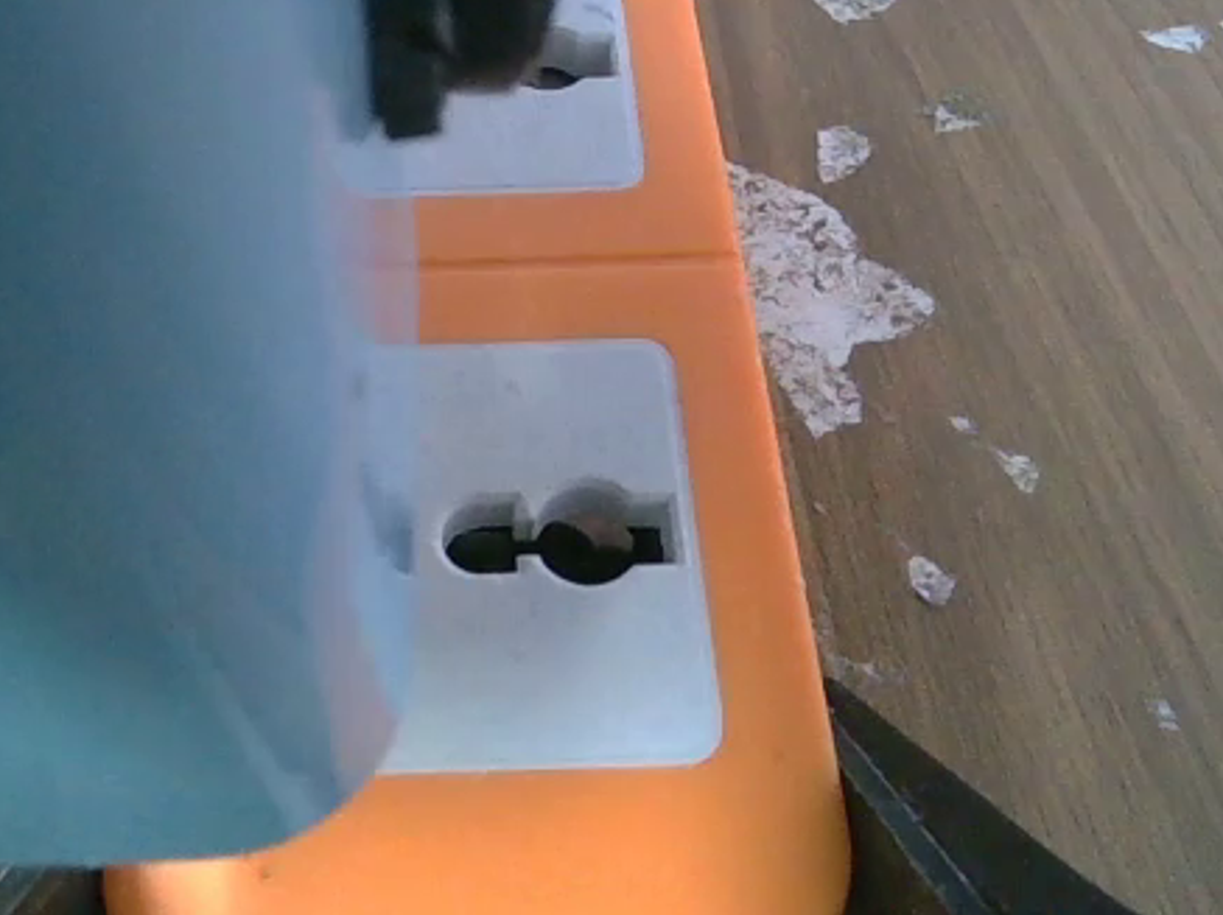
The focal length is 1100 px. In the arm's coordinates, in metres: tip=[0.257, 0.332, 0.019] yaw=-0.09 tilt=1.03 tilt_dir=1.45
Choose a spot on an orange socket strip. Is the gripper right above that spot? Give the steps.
Orange socket strip: pixel (460, 896)
Spot straight below the gripper: (474, 747)
Offset right in the image ≈ -0.002 m
Offset up in the image ≈ -0.014 m
Image right, in the arm's axes = (cos(yaw), sin(yaw)) = (cos(-0.09), sin(-0.09)) = (0.996, -0.090)
Image up, in the arm's axes = (-sin(yaw), cos(yaw)) = (0.090, 0.996)
Move = offset right × image right + offset up × image up = -0.002 × (0.996, -0.090) + (-0.014) × (0.090, 0.996) = (-0.003, -0.014) m
Goal = tip + move = (0.257, 0.332) + (-0.003, -0.014) = (0.254, 0.318) m
Distance to move = √((-0.003)² + (-0.014)²) = 0.014 m
Lined up (within 0.02 m)? 0.014 < 0.02, so yes
